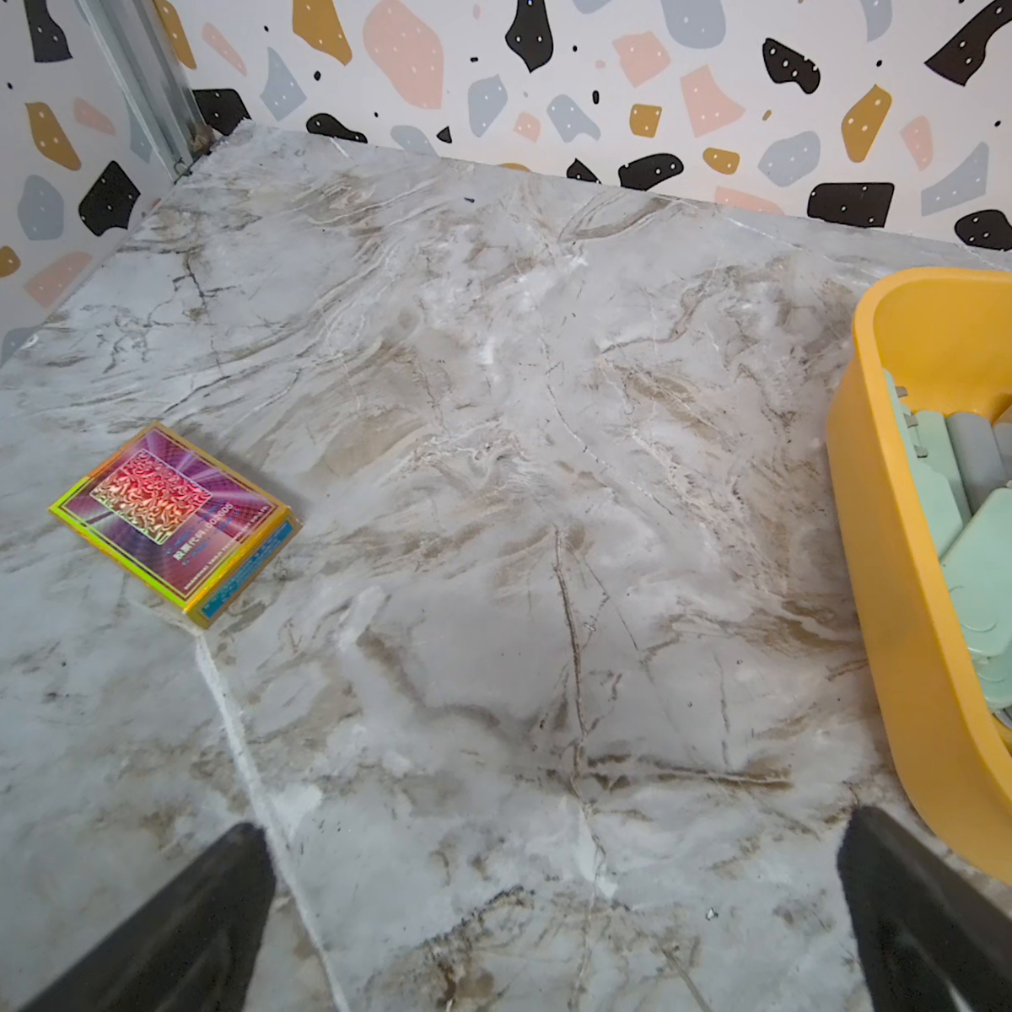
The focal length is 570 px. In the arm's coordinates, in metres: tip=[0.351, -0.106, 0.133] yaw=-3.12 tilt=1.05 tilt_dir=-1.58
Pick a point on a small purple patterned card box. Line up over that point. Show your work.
Small purple patterned card box: pixel (172, 516)
Going straight down, the gripper lands at: (526, 888)
Offset right in the picture ≈ -0.158 m
Offset up in the picture ≈ 0.131 m
Picture right, in the arm's axes = (cos(yaw), sin(yaw)) = (cos(-3.12), sin(-3.12)) = (-1.000, -0.022)
Picture up, in the arm's axes = (-sin(yaw), cos(yaw)) = (0.022, -1.000)
Move = offset right × picture right + offset up × picture up = -0.158 × (-1.000, -0.022) + 0.131 × (0.022, -1.000) = (0.161, -0.128) m
New position = tip + move = (0.351, -0.106) + (0.161, -0.128) = (0.512, -0.234) m
Length of the move = √(0.161² + (-0.128)²) = 0.206 m
Already lined up (within 0.02 m)? 0.206 ≥ 0.02, so no
